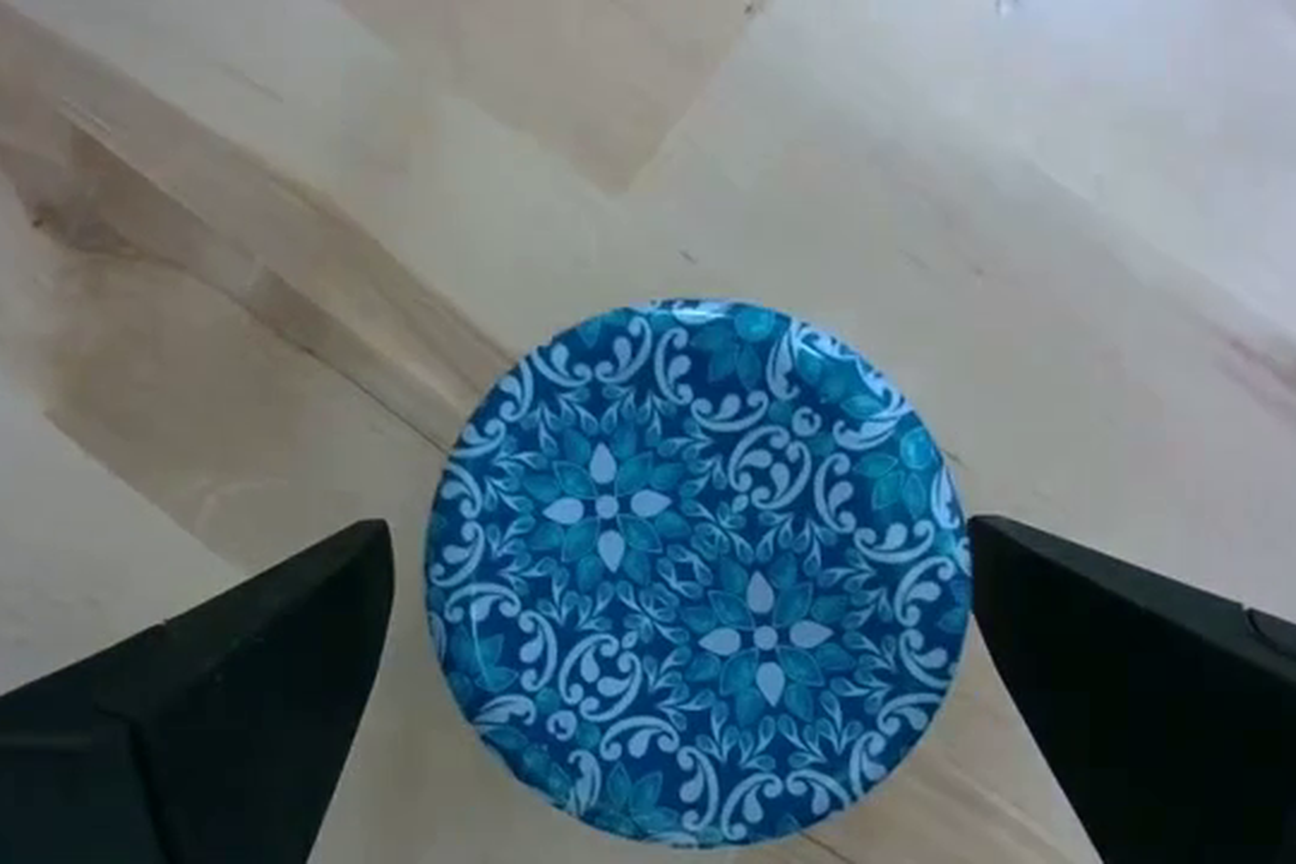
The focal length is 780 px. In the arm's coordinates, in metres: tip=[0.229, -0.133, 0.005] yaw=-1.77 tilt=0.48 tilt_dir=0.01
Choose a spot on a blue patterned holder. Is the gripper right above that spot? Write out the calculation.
Blue patterned holder: pixel (702, 548)
Spot straight below the gripper: (702, 567)
Gap right in the image ≈ 0.000 m
Gap up in the image ≈ 0.004 m
Image right, in the arm's axes = (cos(yaw), sin(yaw)) = (cos(-1.77), sin(-1.77)) = (-0.198, -0.980)
Image up, in the arm's axes = (-sin(yaw), cos(yaw)) = (0.980, -0.198)
Move = gap right · image right + gap up · image up = 0.000 · (-0.198, -0.980) + 0.004 · (0.980, -0.198) = (0.004, -0.001) m
Goal = tip + move = (0.229, -0.133) + (0.004, -0.001) = (0.233, -0.134) m
Distance to move = √(0.004² + (-0.001)²) = 0.004 m
Lined up (within 0.02 m)? 0.004 < 0.02, so yes
